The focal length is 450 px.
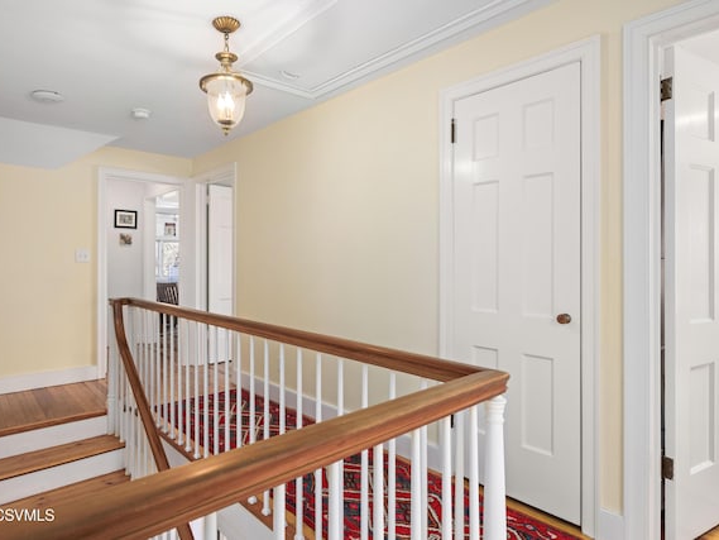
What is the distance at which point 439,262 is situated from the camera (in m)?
2.48

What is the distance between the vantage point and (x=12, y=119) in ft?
11.4

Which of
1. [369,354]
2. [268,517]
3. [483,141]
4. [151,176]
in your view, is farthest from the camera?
[151,176]

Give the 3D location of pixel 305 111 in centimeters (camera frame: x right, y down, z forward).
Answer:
(-42, -121, 339)

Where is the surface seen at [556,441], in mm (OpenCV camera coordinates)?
(878, 767, 2017)

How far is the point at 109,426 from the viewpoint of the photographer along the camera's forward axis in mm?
3232

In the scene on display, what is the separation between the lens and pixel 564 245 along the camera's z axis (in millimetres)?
2000

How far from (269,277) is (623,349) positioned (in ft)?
8.88

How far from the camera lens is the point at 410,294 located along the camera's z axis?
265cm

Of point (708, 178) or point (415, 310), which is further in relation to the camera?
point (415, 310)

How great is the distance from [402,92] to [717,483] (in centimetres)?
249

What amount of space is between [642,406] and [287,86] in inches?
104

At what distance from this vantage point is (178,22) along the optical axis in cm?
213

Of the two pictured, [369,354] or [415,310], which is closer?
[369,354]

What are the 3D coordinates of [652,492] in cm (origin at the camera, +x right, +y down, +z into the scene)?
(113, 86, 176)

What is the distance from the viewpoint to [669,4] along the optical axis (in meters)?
1.69

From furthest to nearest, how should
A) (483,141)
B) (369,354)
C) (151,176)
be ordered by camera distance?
1. (151,176)
2. (483,141)
3. (369,354)

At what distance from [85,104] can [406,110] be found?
2.32m

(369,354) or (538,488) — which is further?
(538,488)

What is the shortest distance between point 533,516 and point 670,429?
0.70 metres

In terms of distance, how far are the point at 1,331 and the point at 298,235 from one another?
2717 millimetres

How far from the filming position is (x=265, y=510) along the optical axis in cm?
187

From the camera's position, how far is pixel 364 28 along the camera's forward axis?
224 centimetres
